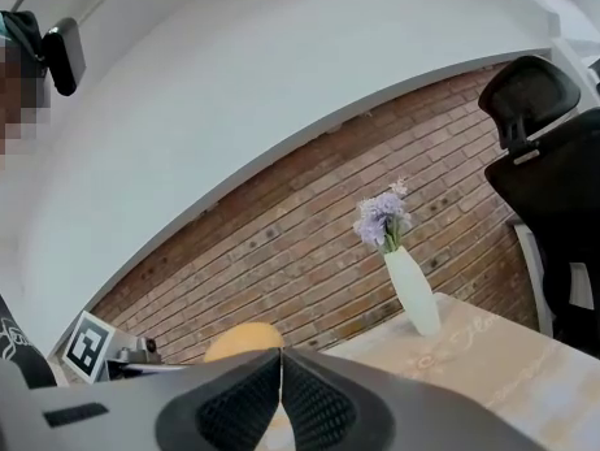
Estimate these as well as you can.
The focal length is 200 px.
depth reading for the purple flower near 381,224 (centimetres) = 37.1
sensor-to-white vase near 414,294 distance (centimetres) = 37.3
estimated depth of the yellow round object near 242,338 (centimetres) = 18.7
